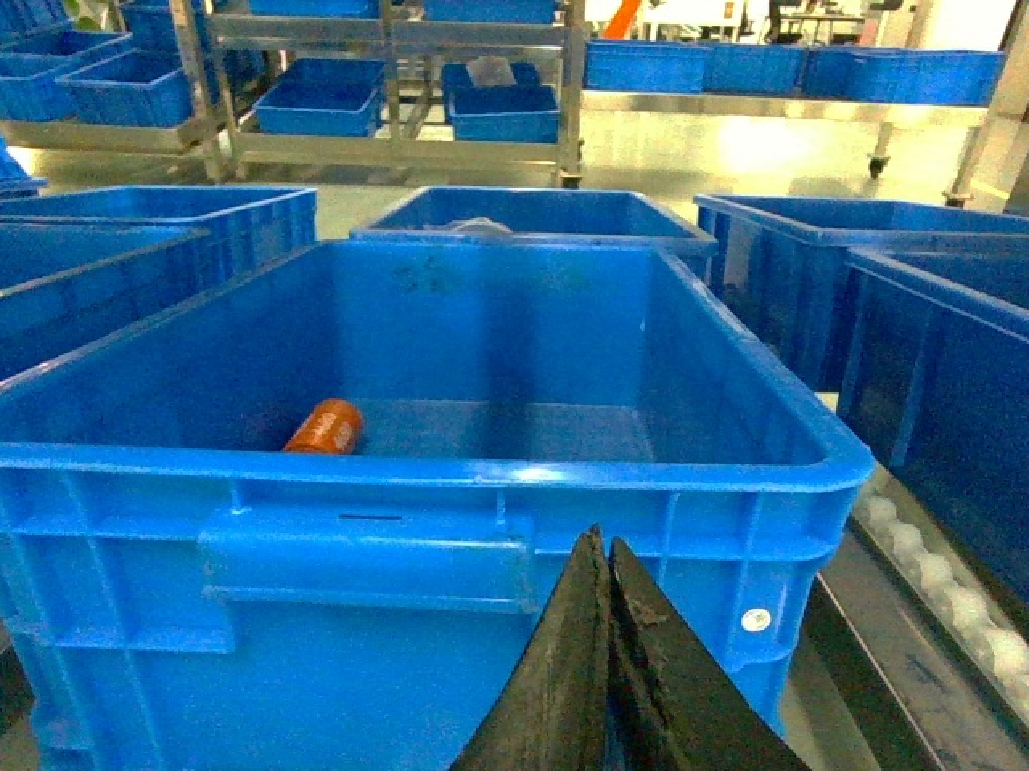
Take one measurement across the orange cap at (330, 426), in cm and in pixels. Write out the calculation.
Physical size ≈ 5.0 cm
Endpoints: (300, 425), (361, 427)
Apparent size = √((361 − 300)² + (427 − 425)²) = 61 px
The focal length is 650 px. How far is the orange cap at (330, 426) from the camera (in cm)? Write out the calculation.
Distance from the camera = focal length × physical size ÷ apparent size = 650 × 5.0 ÷ 61 = 53.3 cm
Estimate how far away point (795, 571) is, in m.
0.216
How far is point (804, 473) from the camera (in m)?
0.198
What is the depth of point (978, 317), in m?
0.429
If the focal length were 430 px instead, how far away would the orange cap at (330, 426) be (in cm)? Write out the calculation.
Distance from the camera = focal length × physical size ÷ apparent size = 430 × 5.0 ÷ 61 = 35.2 cm
